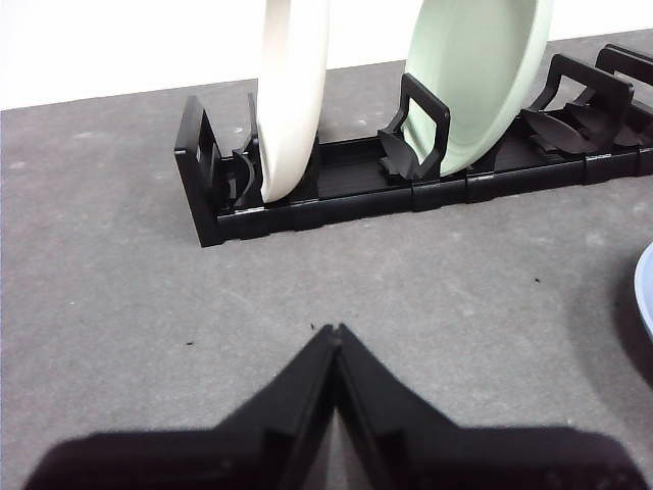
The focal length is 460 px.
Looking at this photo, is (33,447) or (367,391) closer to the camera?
(367,391)

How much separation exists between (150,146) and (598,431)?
488 mm

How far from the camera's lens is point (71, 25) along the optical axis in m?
0.629

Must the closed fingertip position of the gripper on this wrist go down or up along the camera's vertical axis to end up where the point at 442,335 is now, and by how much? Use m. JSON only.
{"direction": "down", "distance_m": 0.022}

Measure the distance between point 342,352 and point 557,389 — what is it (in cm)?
17.0

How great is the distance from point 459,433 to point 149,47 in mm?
735

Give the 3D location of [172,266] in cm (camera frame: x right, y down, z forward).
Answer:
(-11.6, 1.5, 33.3)

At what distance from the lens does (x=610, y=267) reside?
0.301 metres

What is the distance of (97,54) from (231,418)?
71.9 cm

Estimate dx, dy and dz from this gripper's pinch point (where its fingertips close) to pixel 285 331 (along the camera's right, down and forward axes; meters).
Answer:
(-0.030, 0.021, 0.151)

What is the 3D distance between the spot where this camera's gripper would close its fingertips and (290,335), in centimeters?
15.3

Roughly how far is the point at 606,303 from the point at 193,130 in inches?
11.67

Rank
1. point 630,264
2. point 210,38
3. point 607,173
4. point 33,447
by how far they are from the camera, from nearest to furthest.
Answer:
point 33,447, point 630,264, point 607,173, point 210,38

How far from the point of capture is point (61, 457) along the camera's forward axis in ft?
0.177

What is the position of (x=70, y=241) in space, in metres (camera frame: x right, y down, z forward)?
(-0.208, -0.003, 0.369)

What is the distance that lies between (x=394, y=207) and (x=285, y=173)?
4.12 inches

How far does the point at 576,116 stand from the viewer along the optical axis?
0.454 meters

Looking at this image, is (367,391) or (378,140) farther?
(378,140)

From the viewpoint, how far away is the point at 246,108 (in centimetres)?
60.6

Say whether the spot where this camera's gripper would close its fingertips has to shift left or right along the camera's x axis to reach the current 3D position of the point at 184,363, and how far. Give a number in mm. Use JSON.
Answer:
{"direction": "left", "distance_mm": 85}

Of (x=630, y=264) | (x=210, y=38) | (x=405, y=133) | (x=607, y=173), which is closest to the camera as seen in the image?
(x=630, y=264)

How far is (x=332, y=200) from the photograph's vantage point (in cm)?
35.6

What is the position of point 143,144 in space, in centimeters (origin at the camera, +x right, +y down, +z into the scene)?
(-21.5, -11.5, 52.6)

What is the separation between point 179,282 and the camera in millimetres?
319

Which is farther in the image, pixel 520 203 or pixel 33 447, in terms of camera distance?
pixel 520 203

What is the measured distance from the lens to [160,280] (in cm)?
32.2

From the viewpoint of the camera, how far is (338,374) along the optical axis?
109 millimetres
